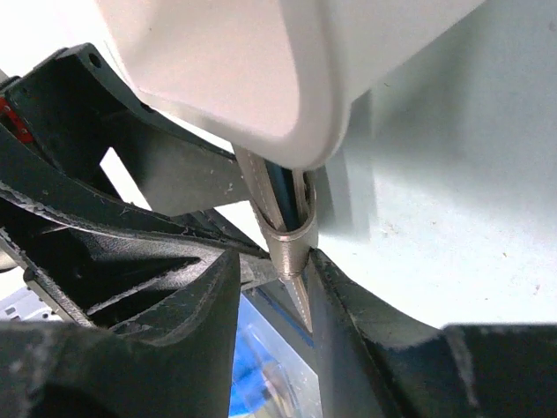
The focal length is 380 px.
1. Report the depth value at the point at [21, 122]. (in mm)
Its depth is about 148 millimeters.
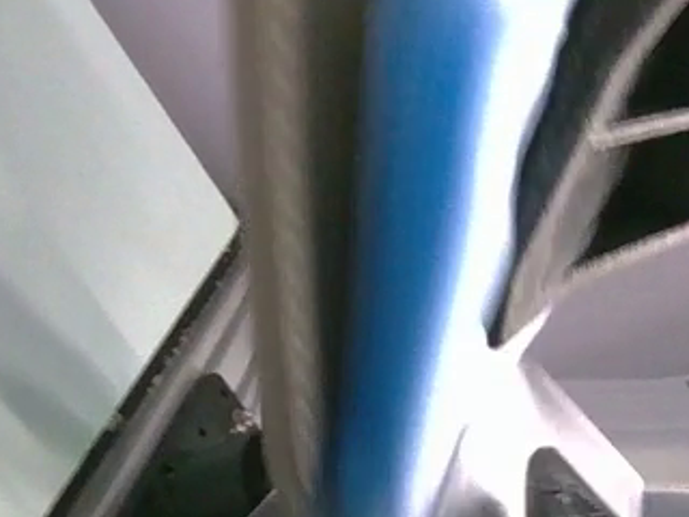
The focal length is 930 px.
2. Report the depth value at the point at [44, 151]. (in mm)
Its depth is about 550 millimeters.
